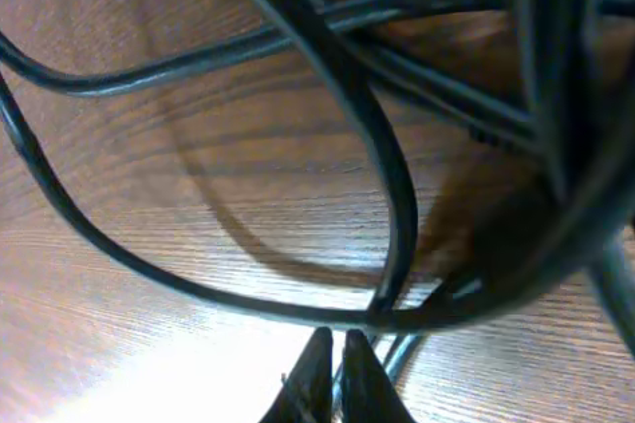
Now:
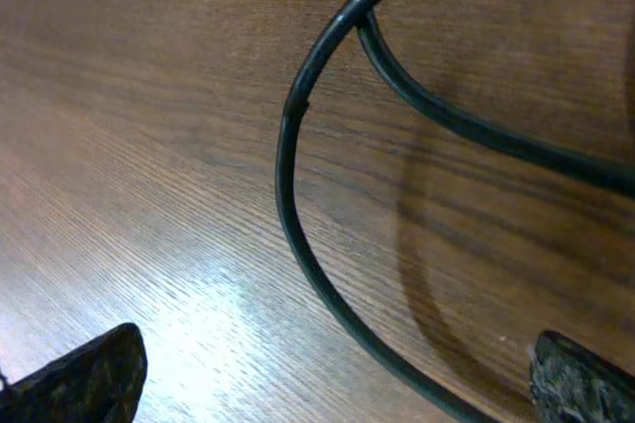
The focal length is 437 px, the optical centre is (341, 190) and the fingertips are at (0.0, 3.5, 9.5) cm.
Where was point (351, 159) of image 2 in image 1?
[139, 150]
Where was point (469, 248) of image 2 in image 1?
[232, 172]
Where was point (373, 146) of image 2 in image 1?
[141, 130]
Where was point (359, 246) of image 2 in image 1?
[184, 217]
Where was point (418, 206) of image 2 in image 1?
[193, 159]
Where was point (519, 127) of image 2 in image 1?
[197, 44]
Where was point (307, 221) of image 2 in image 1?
[147, 218]
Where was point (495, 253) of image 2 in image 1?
[246, 165]
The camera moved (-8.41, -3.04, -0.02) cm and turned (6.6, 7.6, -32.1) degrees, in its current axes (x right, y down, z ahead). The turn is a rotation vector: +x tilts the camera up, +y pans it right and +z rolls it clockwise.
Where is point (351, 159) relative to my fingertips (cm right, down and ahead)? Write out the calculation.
Match in image 1: (139, 150)
Lens distortion: small
With the camera's turn undone = (139, 150) rotated by (-6.6, -7.6, 32.1) degrees = (114, 75)
Parallax in x = 114 - 351 = -237 px
Pixels from centre = 114 - 341 = -227 px
Depth = (focal length * move right - pixels from centre * move ahead) / parallax = (437 * (-8.41) - (-227) * (-0.02)) / (-237) = (-3675.17 - 4.54) / (-237) = -3679.71 / (-237) = 15.5 cm
Right of the camera = (x - centre x) * depth / focal length = (351 - 341) * 15.5 / 437 = 0.4 cm
Down from the camera = (y - centre y) * depth / focal length = (159 - 190) * 15.5 / 437 = -1.1 cm
From the fingertips = (right, down, depth) - fingertips = (0.4, -1.1, 15.5) - (0.0, 3.5, 9.5) = (0.4, -4.6, 6.0) cm
Is that point where the fingertips would close? no
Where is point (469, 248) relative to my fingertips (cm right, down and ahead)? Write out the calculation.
Match in image 1: (232, 172)
Lens distortion: small
With the camera's turn undone = (232, 172) rotated by (-6.6, -7.6, 32.1) degrees = (185, 147)
Parallax in x = 185 - 469 = -284 px
Pixels from centre = 185 - 341 = -156 px
Depth = (focal length * move right - pixels from centre * move ahead) / parallax = (437 * (-8.41) - (-156) * (-0.02)) / (-284) = (-3675.17 - 3.12) / (-284) = -3678.29 / (-284) = 13.0 cm
Right of the camera = (x - centre x) * depth / focal length = (469 - 341) * 13.0 / 437 = 3.8 cm
Down from the camera = (y - centre y) * depth / focal length = (248 - 190) * 13.0 / 437 = 1.7 cm
From the fingertips = (right, down, depth) - fingertips = (3.8, 1.7, 13.0) - (0.0, 3.5, 9.5) = (3.8, -1.8, 3.5) cm
Is that point where the fingertips would close? no
